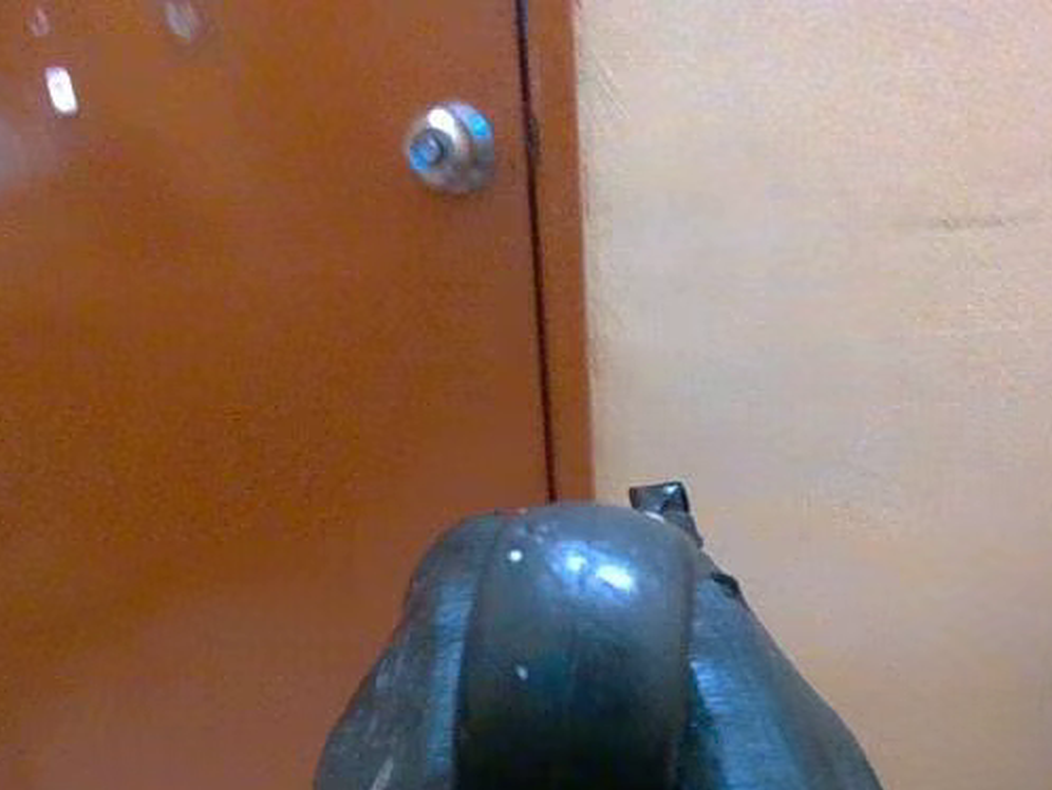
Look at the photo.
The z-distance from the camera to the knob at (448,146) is 59.5 cm.
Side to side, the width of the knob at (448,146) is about 6.2 cm.
